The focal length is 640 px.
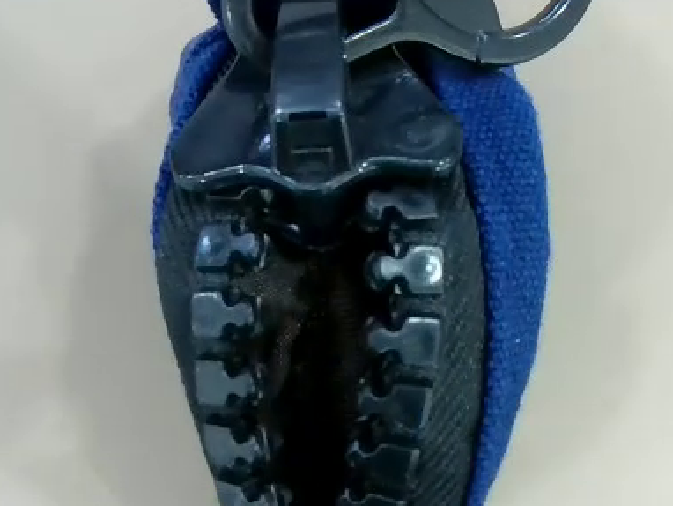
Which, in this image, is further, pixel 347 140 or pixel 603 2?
pixel 603 2

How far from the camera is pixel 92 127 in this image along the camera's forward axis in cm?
15.5

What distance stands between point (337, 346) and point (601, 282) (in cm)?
12.0

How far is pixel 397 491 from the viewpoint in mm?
68

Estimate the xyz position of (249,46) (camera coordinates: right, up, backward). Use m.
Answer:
(-0.010, 0.025, -0.073)

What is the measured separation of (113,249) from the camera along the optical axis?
0.17 meters

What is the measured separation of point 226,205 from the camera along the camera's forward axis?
6.6 centimetres

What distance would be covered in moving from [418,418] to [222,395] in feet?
0.07

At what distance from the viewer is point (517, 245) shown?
0.07m

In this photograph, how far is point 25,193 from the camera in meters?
0.16

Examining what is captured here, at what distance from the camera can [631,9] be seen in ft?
0.46

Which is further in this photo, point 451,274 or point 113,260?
point 113,260

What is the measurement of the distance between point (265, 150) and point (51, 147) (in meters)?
0.12

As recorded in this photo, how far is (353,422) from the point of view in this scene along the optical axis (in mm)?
70

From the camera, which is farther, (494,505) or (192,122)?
(494,505)

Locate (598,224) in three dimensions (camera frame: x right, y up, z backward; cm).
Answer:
(6.9, 0.9, -16.0)

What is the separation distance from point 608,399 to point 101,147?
16.1cm
